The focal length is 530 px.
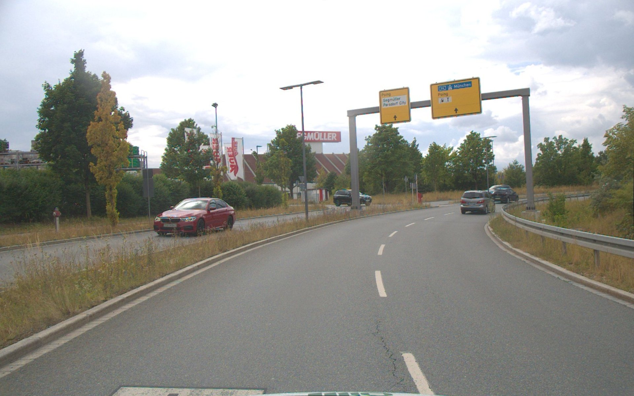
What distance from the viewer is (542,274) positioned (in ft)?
35.9

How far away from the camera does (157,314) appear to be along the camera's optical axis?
6917 millimetres

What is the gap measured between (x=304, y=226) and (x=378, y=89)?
12945 mm

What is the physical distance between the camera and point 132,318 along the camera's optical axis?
6617 mm

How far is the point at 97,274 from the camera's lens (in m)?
8.76

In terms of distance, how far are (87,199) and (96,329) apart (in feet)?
96.8

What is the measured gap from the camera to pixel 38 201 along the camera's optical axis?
93.5ft

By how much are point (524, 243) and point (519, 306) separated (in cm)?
816

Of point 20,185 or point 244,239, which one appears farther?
point 20,185

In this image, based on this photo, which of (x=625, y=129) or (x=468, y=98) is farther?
(x=468, y=98)

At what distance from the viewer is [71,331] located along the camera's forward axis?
5912 mm

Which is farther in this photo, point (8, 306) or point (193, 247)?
point (193, 247)

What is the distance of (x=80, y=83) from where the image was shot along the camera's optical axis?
106ft

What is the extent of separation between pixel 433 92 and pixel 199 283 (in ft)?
86.2

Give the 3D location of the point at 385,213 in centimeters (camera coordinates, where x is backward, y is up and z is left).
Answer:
(-3707, -125, -438)

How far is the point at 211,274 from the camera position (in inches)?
413

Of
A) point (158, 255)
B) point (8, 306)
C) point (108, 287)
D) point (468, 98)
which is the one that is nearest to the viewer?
point (8, 306)

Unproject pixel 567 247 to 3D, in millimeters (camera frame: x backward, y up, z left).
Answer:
(-12612, -1189, -5811)

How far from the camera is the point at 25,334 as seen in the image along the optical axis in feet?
18.9

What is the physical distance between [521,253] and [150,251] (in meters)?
9.83

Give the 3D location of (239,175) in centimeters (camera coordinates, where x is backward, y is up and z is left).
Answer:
(-5554, 191, 863)

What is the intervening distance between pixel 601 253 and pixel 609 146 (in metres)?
19.9

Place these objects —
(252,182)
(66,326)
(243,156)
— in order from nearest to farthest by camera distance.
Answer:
(66,326), (252,182), (243,156)
